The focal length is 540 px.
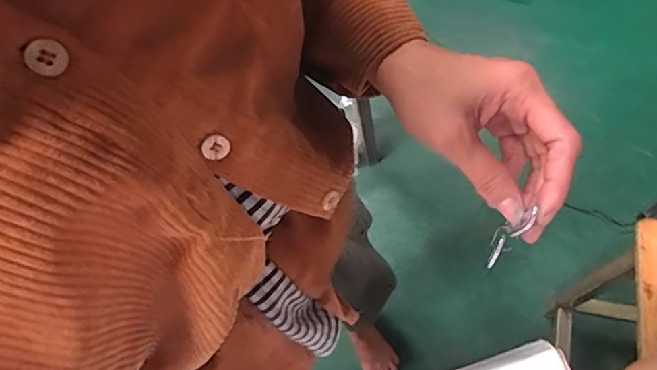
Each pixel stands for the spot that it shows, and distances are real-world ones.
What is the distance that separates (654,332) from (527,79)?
1.704 ft

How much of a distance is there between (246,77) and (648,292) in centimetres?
62.4

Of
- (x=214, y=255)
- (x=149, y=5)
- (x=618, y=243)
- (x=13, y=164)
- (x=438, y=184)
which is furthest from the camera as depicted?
(x=438, y=184)

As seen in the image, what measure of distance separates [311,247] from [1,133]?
9.79 inches

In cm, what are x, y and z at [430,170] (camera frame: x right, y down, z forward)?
(27.8, -4.0, 142.8)

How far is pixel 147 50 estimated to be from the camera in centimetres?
20.8

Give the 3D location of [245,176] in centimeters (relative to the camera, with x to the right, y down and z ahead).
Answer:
(-3.6, -0.4, 25.9)

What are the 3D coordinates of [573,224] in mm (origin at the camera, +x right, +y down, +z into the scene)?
(631, 105, 1308)

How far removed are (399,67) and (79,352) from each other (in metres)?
0.193

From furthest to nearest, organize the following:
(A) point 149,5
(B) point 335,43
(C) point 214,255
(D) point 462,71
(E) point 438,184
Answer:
(E) point 438,184 > (B) point 335,43 > (D) point 462,71 > (C) point 214,255 > (A) point 149,5

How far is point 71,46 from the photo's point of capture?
0.189m

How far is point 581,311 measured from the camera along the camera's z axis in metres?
1.094

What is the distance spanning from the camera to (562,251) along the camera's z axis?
4.260 ft

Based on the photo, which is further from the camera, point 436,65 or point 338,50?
point 338,50

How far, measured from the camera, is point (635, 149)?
137.7 cm

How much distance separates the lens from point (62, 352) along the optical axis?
20.7 centimetres

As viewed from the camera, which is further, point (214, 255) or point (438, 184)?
point (438, 184)

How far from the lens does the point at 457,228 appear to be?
54.34 inches

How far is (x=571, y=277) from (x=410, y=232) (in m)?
0.417

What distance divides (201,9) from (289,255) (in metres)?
0.212

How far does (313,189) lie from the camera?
283 millimetres

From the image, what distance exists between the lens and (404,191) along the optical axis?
4.656 feet

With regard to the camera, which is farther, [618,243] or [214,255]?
[618,243]
